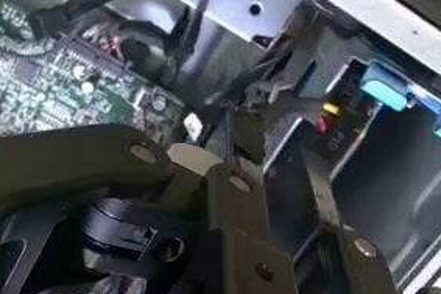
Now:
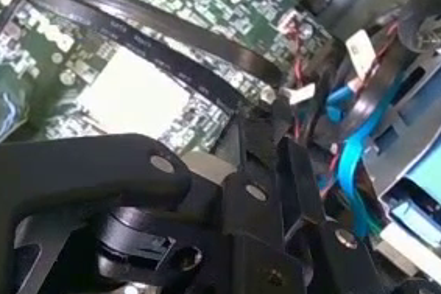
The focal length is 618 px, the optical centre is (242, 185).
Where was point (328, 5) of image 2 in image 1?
[176, 76]
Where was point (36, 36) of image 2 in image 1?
out of view
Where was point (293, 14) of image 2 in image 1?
[144, 92]
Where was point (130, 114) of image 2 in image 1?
hidden
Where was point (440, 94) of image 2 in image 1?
hidden
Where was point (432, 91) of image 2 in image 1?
hidden
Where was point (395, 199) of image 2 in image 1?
hidden
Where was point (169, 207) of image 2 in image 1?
on the gripper
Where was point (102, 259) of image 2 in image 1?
on the gripper
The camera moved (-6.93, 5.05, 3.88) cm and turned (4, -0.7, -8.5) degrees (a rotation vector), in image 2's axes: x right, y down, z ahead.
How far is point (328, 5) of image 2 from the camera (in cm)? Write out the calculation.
Match in image 1: (176, 76)
Lens distortion: small
Corrected for the turn = (176, 76) rotated by (-4, 0.7, 8.5) degrees = (198, 112)
Shift in x = 198 - 328 = -130 px
Pixels from centre = 198 - 242 = -44 px
Depth = (focal length * move right - pixels from centre * move ahead) / shift = (618 * (-6.93) - (-44) * 3.88) / (-130) = (-4282.74 - (-170.72)) / (-130) = -4112.02 / (-130) = 31.6 cm
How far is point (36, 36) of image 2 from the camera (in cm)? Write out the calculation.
Match in image 1: out of view, so can't triangulate
Depth by eye ≈ 31.9 cm
